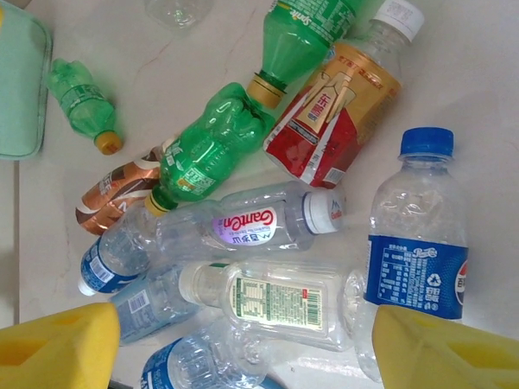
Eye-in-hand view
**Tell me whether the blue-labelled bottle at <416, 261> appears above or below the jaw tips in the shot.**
above

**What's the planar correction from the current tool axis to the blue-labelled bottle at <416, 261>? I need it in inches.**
right: 3.7; down: 1.7

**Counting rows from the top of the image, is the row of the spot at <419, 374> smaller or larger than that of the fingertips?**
larger

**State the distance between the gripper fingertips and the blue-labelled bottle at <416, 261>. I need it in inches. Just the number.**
5.3

